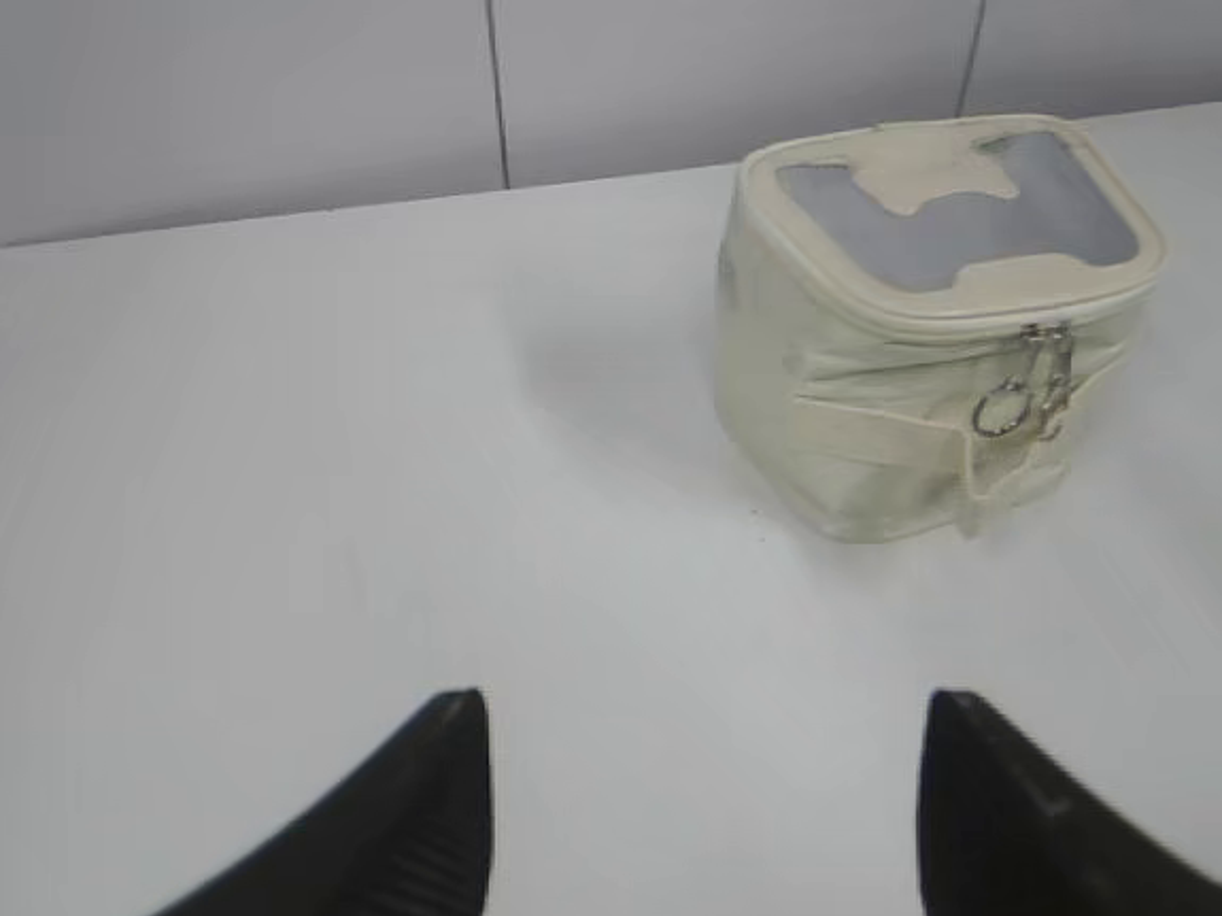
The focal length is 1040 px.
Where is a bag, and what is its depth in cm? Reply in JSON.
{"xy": [936, 319], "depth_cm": 39.7}
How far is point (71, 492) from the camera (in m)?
0.505
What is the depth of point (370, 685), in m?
0.434
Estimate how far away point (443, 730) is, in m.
0.104
